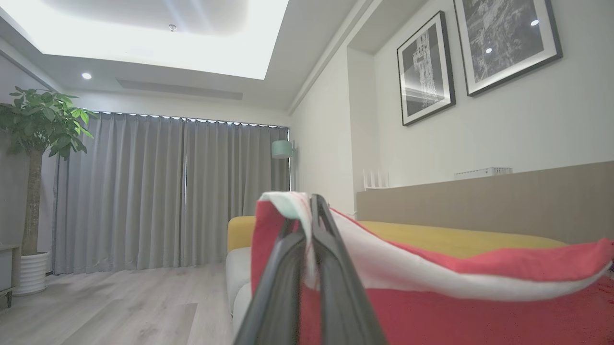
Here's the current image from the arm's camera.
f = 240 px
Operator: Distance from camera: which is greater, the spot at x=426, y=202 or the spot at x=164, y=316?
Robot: spot at x=164, y=316
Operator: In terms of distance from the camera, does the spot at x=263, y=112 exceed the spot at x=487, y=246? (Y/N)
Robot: Y.
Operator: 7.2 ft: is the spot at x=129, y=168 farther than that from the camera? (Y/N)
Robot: Y.
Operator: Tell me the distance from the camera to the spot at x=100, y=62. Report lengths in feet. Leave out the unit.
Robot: 8.2
